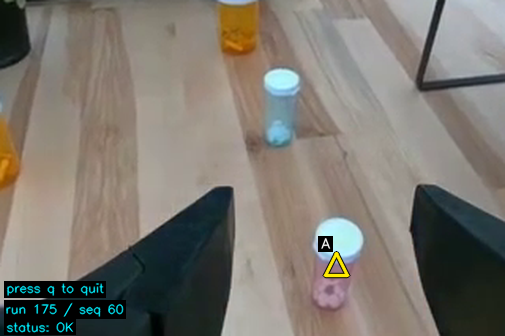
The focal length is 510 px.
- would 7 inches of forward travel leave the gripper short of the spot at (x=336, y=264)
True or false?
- False.
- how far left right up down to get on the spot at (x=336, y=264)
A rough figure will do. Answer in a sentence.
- Aiming the tool tip at the spot at (x=336, y=264) without moving forward requires 1 inch right and 5 inches down.
